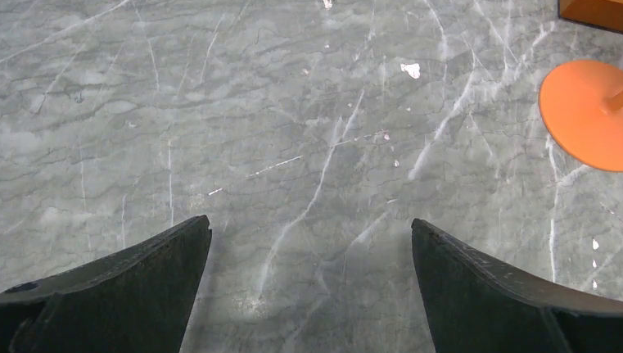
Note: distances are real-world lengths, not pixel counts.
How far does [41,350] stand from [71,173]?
141 millimetres

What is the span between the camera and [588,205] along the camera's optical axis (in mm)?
184

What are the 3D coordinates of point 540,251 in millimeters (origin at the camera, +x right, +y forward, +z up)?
(117, 174, -38)

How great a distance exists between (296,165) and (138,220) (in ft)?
0.268

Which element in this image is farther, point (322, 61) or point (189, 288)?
point (322, 61)

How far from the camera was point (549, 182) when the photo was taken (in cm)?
18.7

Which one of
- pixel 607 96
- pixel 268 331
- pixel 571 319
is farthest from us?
pixel 607 96

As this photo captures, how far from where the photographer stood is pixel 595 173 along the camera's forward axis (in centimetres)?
19.1

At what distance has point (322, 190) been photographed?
18.1 centimetres

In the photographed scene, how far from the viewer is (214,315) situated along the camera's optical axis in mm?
159

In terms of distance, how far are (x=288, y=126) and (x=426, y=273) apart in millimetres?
106

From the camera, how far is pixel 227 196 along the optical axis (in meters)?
0.178

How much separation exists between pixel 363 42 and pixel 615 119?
15.5cm

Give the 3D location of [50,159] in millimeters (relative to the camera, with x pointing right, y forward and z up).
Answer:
(-132, 181, 9)

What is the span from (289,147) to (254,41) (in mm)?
72

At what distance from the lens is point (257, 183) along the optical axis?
0.594 feet

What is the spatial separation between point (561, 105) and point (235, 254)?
20.3cm

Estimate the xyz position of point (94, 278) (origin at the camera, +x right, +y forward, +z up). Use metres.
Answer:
(-0.051, 0.083, -0.024)

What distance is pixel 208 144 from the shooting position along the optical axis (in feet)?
0.614

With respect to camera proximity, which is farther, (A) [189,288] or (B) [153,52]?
(B) [153,52]

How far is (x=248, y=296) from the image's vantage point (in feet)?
0.532

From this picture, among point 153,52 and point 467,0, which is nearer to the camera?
point 153,52

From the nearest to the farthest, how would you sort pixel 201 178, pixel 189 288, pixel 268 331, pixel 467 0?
pixel 189 288, pixel 268 331, pixel 201 178, pixel 467 0
